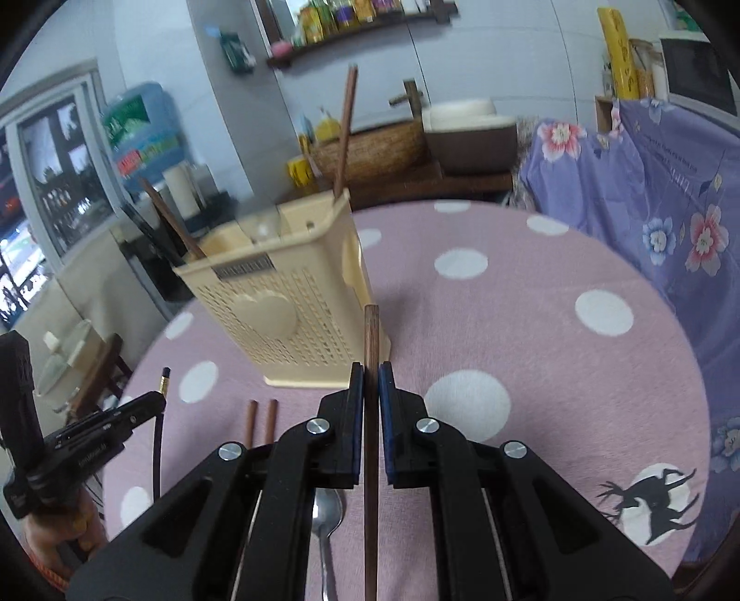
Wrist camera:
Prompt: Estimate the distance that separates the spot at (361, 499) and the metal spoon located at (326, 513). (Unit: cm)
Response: 2.8 cm

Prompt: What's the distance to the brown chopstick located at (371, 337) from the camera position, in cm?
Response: 13.6 cm

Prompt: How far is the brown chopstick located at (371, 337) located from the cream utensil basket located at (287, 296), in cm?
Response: 7.7 cm

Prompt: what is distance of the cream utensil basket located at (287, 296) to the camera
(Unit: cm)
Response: 18.5 cm

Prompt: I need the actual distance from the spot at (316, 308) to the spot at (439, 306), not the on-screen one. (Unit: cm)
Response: 16.1 cm

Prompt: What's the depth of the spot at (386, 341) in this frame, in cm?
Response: 27.4 cm

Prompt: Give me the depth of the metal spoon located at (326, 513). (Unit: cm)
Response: 15.5 cm

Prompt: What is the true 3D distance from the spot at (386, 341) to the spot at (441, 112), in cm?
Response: 54.5 cm

